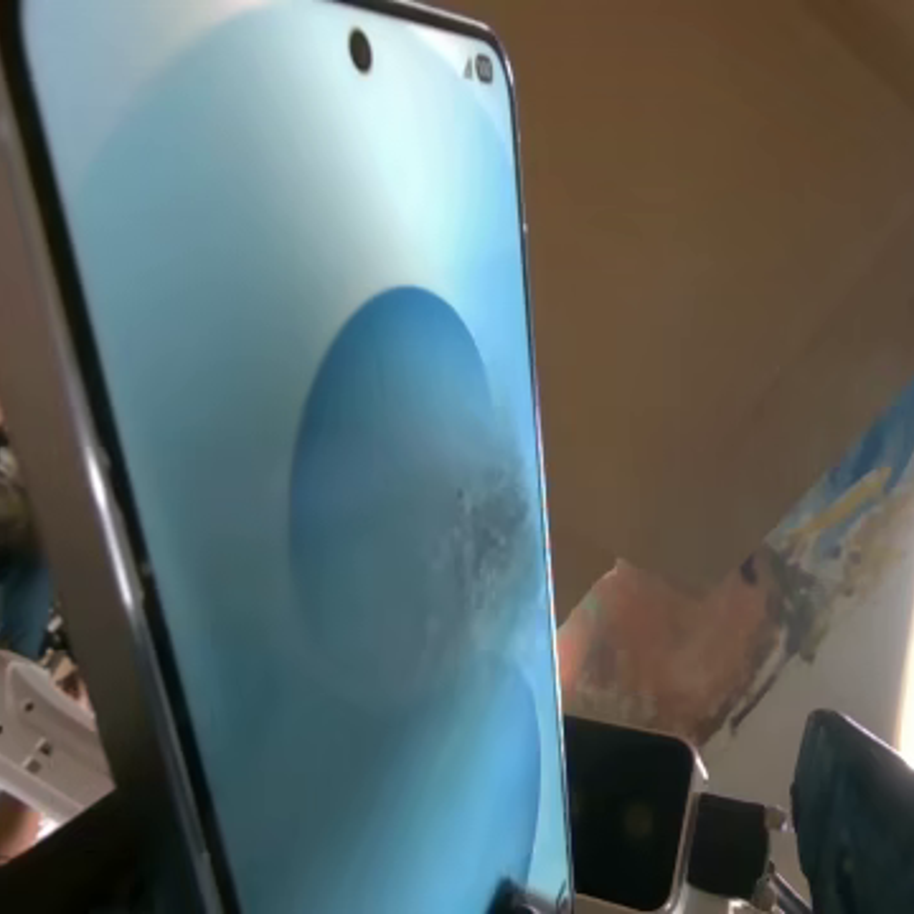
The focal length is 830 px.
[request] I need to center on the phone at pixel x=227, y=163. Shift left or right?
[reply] left
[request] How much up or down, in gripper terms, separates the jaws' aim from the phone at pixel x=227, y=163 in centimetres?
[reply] up 6.5
